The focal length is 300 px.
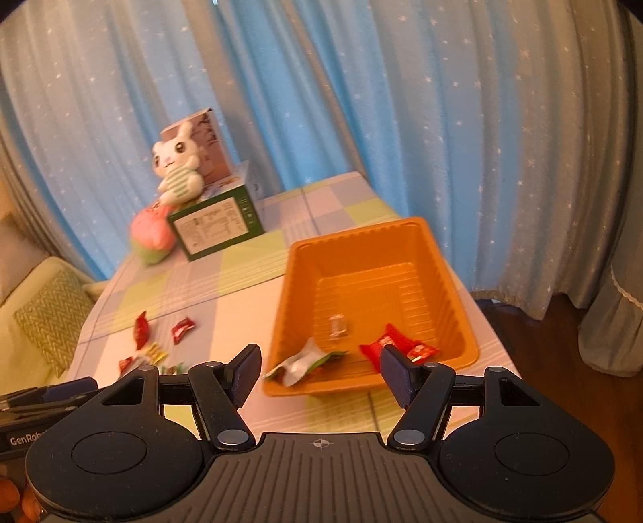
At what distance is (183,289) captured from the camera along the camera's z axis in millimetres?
601

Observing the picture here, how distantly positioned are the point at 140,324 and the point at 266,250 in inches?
11.74

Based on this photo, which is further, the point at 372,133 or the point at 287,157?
the point at 287,157

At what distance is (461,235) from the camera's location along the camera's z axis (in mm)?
1013

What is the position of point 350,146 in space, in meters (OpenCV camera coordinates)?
(0.086, -0.370, 0.791)

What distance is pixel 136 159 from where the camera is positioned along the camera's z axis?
879 mm

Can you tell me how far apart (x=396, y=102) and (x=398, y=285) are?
61.7cm

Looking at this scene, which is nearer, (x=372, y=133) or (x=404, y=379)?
(x=404, y=379)

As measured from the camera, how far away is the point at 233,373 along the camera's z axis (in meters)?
0.10

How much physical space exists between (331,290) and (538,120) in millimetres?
854

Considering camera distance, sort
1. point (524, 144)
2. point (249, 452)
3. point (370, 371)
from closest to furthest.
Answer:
1. point (249, 452)
2. point (370, 371)
3. point (524, 144)

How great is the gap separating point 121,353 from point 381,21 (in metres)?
1.01

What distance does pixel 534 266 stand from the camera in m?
0.98

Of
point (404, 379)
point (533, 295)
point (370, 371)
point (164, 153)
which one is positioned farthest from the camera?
point (533, 295)

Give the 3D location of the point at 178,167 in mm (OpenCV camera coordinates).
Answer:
(-321, -250, 597)

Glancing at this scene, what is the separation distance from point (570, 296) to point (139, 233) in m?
1.70

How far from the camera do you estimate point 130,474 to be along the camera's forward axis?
0.04 m

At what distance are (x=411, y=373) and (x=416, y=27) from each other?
0.86 m

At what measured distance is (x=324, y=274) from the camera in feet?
1.62

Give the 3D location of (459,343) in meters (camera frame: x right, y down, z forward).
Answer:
(0.139, 0.065, 0.273)

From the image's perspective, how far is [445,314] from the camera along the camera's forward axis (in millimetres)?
322

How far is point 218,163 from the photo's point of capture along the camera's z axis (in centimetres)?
69.6

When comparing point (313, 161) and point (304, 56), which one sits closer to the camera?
point (304, 56)
